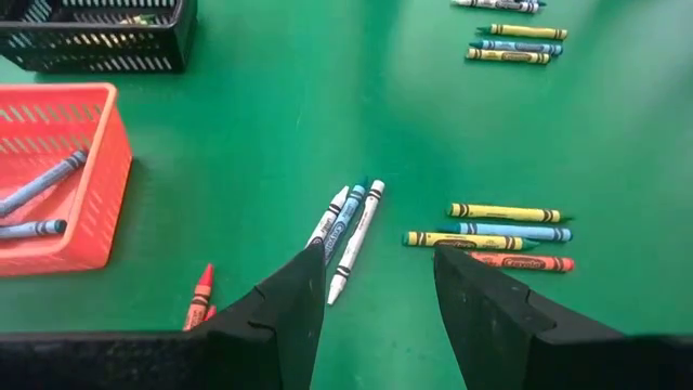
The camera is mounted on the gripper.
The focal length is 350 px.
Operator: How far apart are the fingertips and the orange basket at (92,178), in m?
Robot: About 0.172 m.
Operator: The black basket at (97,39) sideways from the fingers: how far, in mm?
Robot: It comes to 201 mm to the left.
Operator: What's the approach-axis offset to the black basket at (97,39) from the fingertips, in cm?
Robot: Roughly 19.0 cm.
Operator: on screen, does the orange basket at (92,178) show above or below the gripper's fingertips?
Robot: The orange basket at (92,178) appears above the gripper's fingertips in the image.
